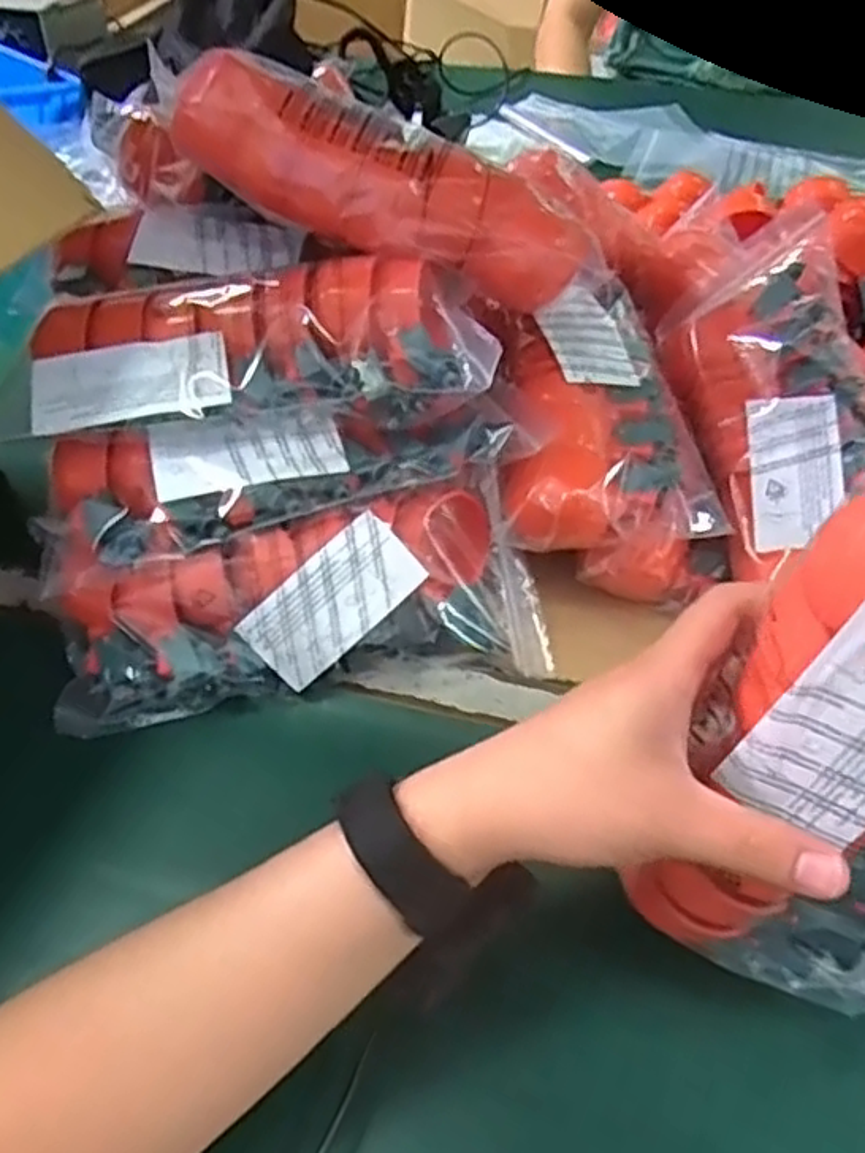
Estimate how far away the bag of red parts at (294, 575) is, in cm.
52.4
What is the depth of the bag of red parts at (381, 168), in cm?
51.1
